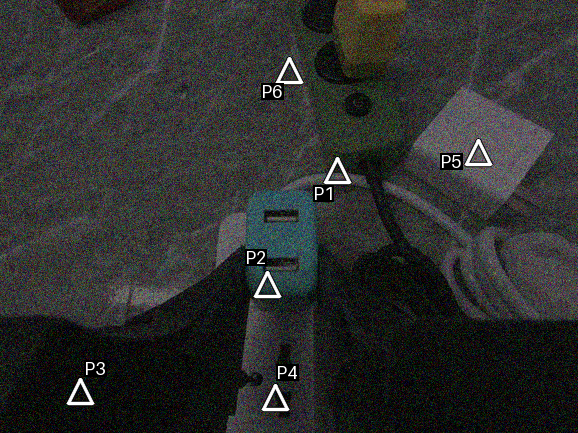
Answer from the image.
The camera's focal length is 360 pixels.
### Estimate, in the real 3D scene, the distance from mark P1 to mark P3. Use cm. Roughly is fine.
Roughly 19 cm

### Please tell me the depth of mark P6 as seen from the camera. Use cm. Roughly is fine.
Roughly 26 cm

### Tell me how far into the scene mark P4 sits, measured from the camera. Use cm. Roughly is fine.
Roughly 15 cm

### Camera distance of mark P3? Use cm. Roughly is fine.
Roughly 4 cm

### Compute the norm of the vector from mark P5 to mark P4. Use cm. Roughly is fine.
Roughly 16 cm

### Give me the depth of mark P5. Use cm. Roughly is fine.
Roughly 19 cm

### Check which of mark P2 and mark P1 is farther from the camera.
Mark P1

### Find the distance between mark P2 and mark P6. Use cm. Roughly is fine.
Roughly 19 cm

